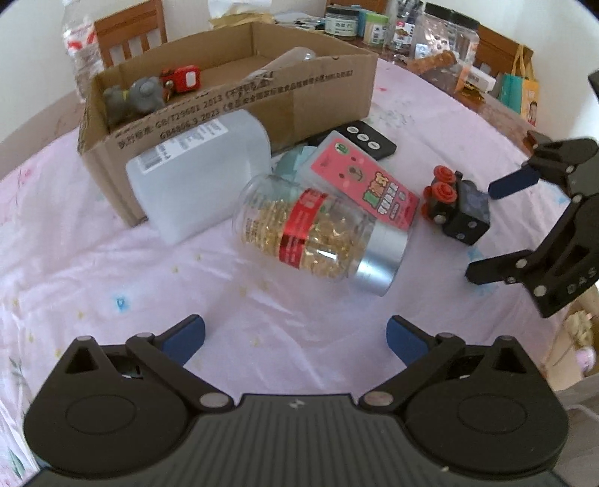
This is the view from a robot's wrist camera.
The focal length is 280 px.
Which way would a fan aimed from the grey toy at (x=142, y=99) at the silver cap at (x=385, y=247) push the air, right or left as seen by the camera?
Right
If I add a logo on one half, which half keeps it off the red toy at (x=182, y=80), right or left?
Right
Would making a life-size cutout of the silver cap at (x=385, y=247) as large as the translucent white plastic container at (x=188, y=183) really is require scaling it down?
No
Measured horizontally, which side edge of the photo is a longer distance from the grey toy at (x=142, y=99): right or left?
Right
If a grayscale depth render shows close things white and distant things black, which would be blacker, the silver cap at (x=385, y=247) or the grey toy at (x=142, y=99)?
The grey toy
At the same distance, could all of the translucent white plastic container at (x=188, y=183) be captured in a frame sized to just contain the silver cap at (x=385, y=247)?
No
